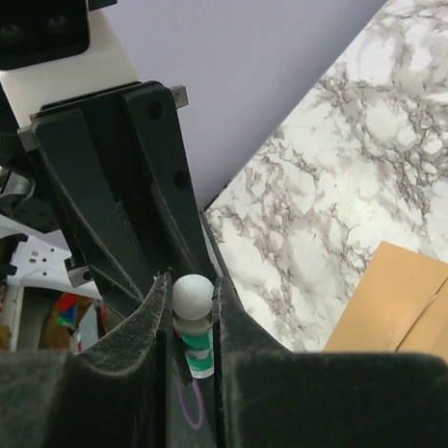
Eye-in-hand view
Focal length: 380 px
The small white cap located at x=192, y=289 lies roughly 0.013 meters from the fingertips.
